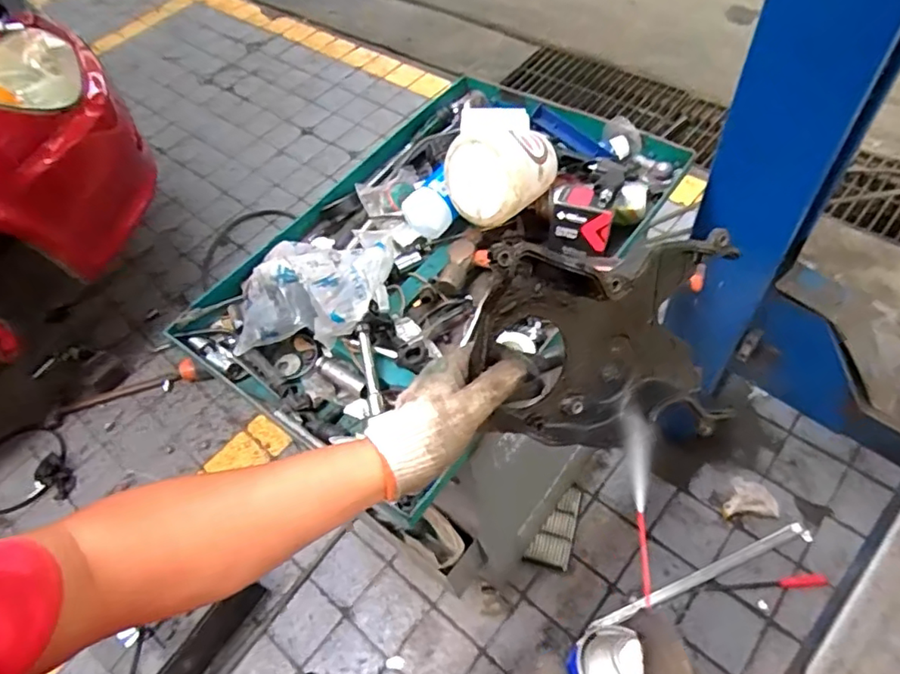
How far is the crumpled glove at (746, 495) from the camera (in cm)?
146.5
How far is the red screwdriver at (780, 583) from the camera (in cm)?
137.4
